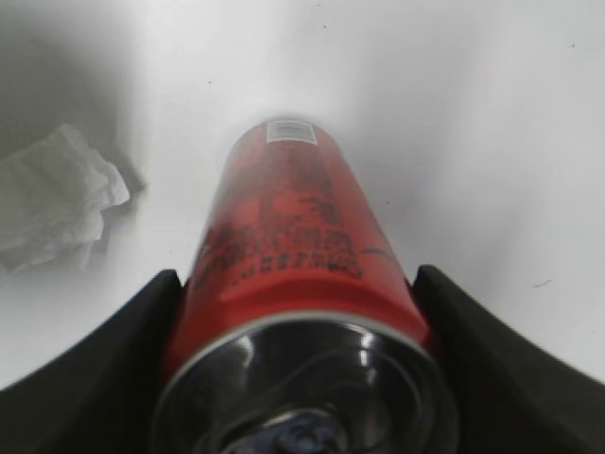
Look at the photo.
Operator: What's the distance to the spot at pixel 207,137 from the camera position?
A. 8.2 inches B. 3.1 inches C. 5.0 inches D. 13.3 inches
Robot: A
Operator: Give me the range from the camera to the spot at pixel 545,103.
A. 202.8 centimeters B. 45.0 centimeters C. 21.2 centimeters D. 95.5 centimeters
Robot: C
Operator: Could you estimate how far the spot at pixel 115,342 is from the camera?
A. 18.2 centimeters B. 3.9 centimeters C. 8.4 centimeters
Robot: C
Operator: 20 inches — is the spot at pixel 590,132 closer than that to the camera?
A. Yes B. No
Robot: A
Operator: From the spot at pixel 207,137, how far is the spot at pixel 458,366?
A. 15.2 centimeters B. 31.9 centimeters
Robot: A
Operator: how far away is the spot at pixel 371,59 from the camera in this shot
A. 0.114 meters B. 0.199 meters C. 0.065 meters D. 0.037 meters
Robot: B
